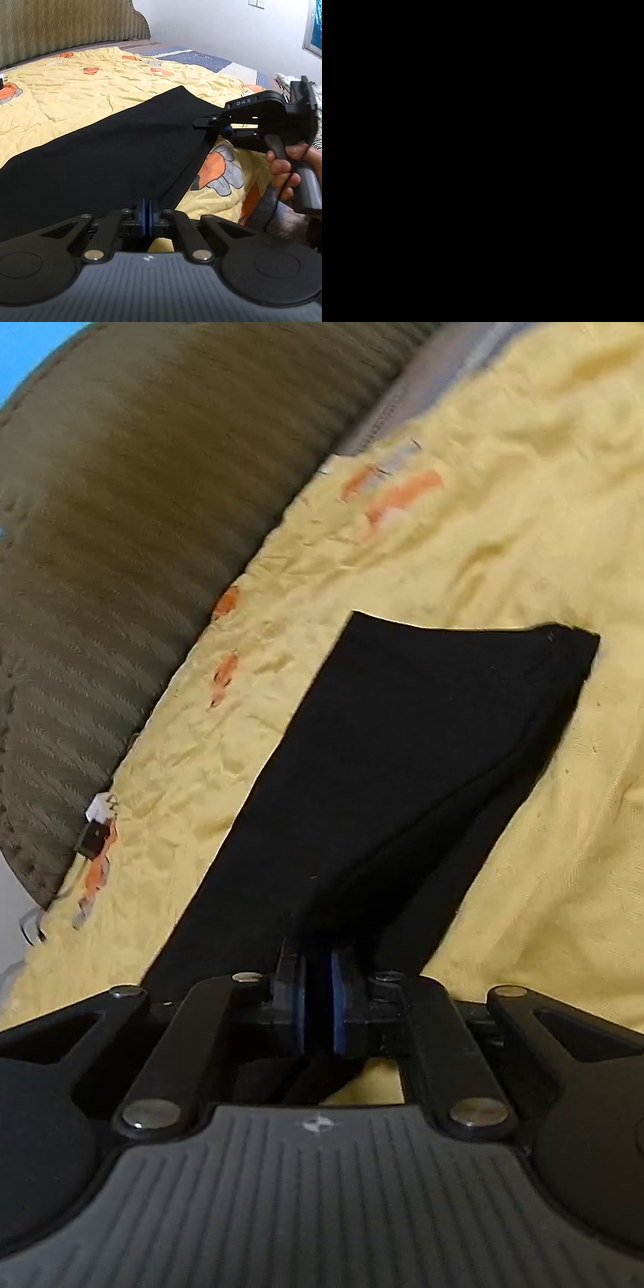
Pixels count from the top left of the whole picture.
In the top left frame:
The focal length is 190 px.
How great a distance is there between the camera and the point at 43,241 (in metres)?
0.060

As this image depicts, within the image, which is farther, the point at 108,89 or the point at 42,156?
the point at 108,89

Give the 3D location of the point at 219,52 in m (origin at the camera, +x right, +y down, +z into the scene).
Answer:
(0.636, -1.131, 1.630)

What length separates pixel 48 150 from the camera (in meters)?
0.200

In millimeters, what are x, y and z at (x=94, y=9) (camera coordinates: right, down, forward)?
(-500, -1208, 1028)

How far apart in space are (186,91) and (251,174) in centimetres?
24.5

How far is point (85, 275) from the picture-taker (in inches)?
1.86

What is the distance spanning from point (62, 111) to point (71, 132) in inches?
3.73

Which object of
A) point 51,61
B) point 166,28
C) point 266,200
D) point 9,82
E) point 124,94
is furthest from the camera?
point 166,28

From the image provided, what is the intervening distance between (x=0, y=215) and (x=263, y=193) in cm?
34.7

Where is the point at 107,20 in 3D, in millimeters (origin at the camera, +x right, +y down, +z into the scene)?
(-441, -1219, 1208)

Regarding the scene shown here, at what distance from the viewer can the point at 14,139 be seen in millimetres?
218

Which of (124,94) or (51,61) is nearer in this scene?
(124,94)

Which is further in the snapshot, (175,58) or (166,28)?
(166,28)

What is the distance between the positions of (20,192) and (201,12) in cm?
215.4

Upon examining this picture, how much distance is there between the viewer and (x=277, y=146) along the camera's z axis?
0.214 meters

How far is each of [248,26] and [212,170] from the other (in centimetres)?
193.0

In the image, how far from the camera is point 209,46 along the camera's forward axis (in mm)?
1647

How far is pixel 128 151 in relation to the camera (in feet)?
0.732

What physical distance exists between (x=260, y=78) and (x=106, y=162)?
4.133 feet

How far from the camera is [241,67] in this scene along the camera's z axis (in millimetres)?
1232

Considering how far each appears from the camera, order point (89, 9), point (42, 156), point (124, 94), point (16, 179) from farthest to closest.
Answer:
point (89, 9), point (124, 94), point (42, 156), point (16, 179)

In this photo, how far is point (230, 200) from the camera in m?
0.194
